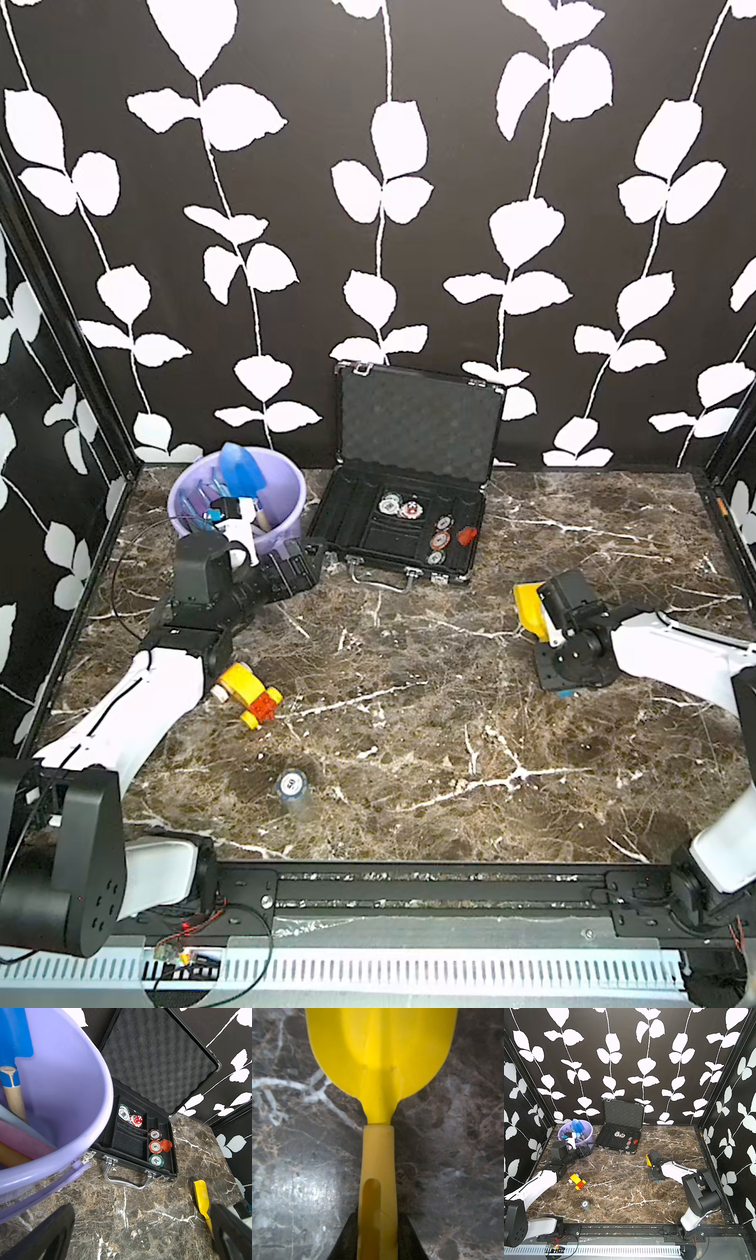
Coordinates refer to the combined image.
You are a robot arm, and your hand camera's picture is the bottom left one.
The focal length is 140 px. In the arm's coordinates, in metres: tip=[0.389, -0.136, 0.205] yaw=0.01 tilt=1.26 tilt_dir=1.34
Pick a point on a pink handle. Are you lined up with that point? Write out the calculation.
Pink handle: pixel (9, 1134)
Going straight down, the gripper lands at: (67, 1238)
Offset right in the picture ≈ -0.112 m
Offset up in the picture ≈ 0.082 m
Picture right, in the arm's axes = (cos(yaw), sin(yaw)) = (cos(0.01), sin(0.01)) = (1.000, 0.010)
Picture up, in the arm's axes = (-sin(yaw), cos(yaw)) = (-0.010, 1.000)
Move = offset right × picture right + offset up × picture up = -0.112 × (1.000, 0.010) + 0.082 × (-0.010, 1.000) = (-0.113, 0.081) m
Target = tip + move = (0.389, -0.136) + (-0.113, 0.081) = (0.276, -0.055) m
Length of the move = √((-0.113)² + 0.081²) = 0.139 m
Lined up (within 0.02 m)? 0.139 ≥ 0.02, so no
